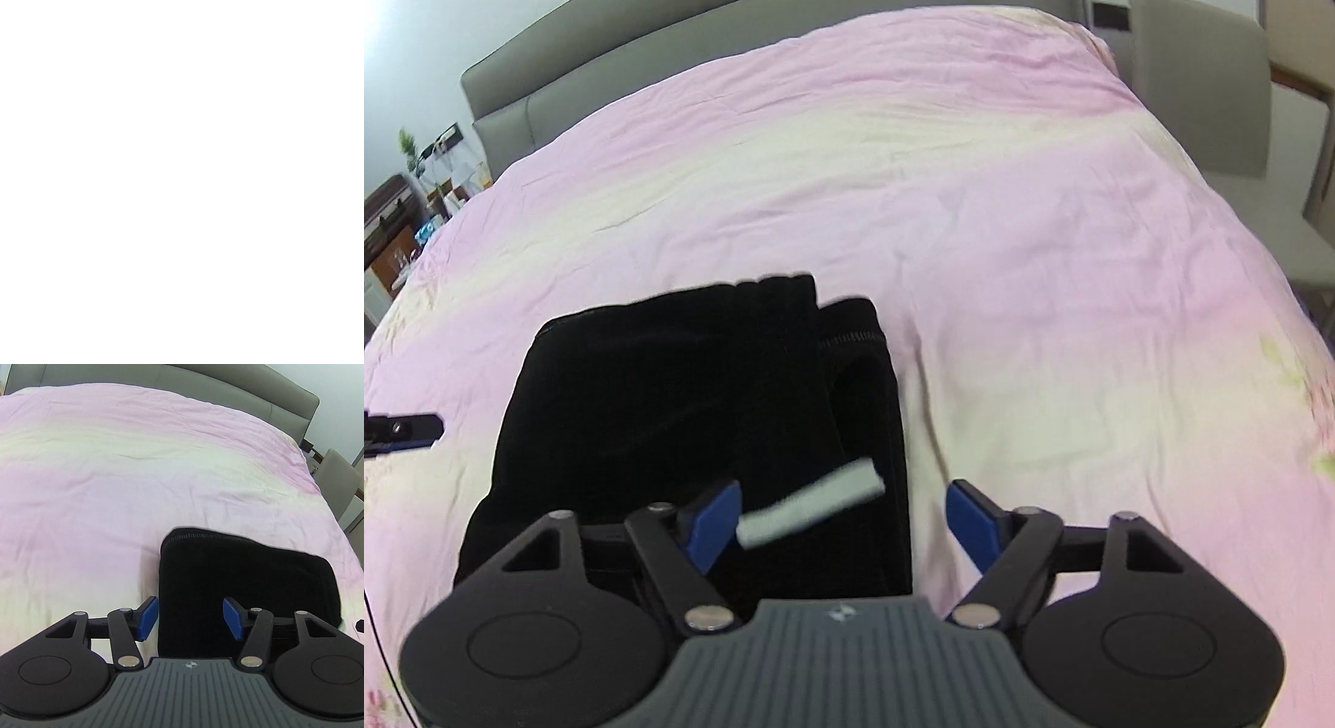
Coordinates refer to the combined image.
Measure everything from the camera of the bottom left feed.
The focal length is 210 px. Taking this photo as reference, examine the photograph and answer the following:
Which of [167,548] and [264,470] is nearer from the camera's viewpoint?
[167,548]

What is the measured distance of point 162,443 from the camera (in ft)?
1.757

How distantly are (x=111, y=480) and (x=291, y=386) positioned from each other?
1.289 meters

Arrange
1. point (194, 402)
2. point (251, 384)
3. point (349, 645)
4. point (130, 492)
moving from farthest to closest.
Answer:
point (251, 384), point (194, 402), point (130, 492), point (349, 645)

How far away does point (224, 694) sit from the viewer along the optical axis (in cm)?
4.6

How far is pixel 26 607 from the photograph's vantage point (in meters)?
0.198

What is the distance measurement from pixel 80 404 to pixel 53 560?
57.1cm

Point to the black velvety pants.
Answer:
[248,582]

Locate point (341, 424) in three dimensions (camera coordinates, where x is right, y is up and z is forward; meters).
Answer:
(1.279, 1.007, 1.089)

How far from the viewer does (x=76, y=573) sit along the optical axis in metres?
0.254

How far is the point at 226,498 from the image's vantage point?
18.32 inches

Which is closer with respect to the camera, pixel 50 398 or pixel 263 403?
pixel 50 398

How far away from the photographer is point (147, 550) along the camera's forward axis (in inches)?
12.35

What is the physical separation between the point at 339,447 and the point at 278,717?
6.554 ft

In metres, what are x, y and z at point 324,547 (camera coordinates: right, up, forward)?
(0.399, -0.003, 0.485)

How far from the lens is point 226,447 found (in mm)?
629

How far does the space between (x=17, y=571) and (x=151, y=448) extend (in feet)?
1.426

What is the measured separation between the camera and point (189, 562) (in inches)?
10.55
